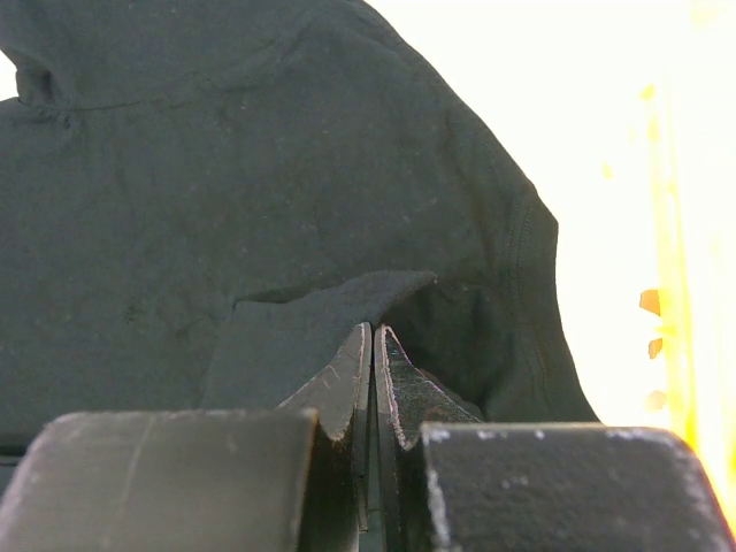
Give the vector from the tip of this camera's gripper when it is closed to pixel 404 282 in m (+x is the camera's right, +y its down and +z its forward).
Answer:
(0.017, -0.018, 0.111)

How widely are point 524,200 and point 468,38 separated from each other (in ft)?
0.321

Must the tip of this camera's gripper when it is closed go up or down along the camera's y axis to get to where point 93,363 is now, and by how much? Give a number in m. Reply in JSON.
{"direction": "down", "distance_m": 0.039}

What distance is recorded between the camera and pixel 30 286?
1.047 ft

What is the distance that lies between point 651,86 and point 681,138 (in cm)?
3.2

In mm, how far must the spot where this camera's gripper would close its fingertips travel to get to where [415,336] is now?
127

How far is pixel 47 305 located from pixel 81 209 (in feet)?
0.243

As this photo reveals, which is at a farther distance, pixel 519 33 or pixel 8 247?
pixel 8 247

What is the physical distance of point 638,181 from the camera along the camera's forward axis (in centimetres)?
24.7

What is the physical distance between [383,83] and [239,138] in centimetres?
9.6

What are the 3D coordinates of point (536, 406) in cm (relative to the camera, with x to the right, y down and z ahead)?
(9.4, 7.3, 26.6)

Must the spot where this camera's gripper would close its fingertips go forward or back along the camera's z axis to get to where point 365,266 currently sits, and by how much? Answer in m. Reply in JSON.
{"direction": "forward", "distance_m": 0.127}

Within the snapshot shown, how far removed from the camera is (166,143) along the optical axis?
29.2 cm

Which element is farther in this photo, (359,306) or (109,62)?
(109,62)

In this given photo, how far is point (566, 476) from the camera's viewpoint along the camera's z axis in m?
0.031

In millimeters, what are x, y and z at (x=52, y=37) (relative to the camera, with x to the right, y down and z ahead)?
(-216, -163, 297)

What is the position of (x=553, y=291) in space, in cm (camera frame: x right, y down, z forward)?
(10.2, 0.5, 26.0)

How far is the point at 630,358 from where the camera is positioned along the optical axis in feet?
0.841

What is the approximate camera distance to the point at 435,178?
26.5cm

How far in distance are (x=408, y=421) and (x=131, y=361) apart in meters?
0.293

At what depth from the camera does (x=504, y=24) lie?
0.827ft

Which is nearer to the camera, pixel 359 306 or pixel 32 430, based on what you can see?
pixel 359 306

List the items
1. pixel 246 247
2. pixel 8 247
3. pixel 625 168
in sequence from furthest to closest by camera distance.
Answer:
1. pixel 8 247
2. pixel 246 247
3. pixel 625 168

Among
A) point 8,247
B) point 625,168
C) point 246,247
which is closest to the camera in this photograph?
point 625,168

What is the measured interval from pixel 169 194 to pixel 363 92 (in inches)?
5.59

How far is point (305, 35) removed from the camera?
0.271 metres

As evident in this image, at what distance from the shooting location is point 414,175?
26.7cm
